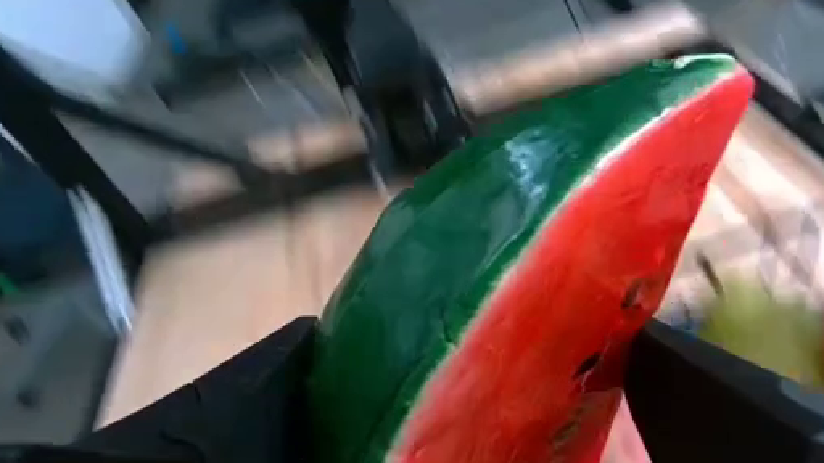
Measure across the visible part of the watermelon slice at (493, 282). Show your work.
Physical size ≈ 4.8 cm
Edges: (371, 234), (631, 337)
Apparent size = √((631 - 371)² + (337 - 234)²) = 280 px
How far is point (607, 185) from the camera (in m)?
0.070
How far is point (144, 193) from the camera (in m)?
0.646
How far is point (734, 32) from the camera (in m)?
2.140
